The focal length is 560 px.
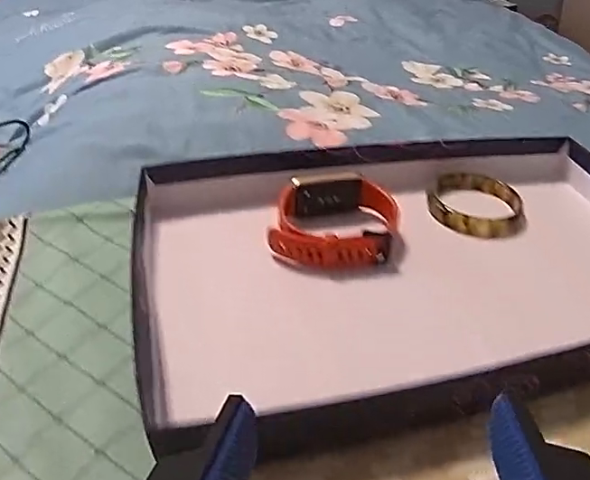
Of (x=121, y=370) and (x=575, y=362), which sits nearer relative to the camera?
(x=575, y=362)

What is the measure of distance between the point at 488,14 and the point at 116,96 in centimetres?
99.4

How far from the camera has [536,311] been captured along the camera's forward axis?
25.8cm

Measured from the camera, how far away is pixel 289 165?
33.5cm

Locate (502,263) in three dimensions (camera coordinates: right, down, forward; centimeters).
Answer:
(11.3, 1.2, 29.0)

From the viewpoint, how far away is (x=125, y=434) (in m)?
0.201

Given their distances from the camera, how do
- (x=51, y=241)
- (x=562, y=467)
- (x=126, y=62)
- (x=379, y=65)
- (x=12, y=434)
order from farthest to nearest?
(x=379, y=65)
(x=126, y=62)
(x=51, y=241)
(x=12, y=434)
(x=562, y=467)

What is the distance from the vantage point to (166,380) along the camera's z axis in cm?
22.4

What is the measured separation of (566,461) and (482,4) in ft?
4.856

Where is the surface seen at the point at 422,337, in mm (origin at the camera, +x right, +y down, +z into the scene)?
(57, 44, 245)

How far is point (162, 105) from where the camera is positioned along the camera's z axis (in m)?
0.579

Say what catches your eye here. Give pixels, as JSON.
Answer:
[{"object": "box", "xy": [195, 427]}]

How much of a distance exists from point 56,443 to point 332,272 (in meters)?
0.157

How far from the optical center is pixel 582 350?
19.9cm

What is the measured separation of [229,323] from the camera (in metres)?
0.253

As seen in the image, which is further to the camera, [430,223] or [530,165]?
[530,165]

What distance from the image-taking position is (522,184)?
366 mm

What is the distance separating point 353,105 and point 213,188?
1.199 feet
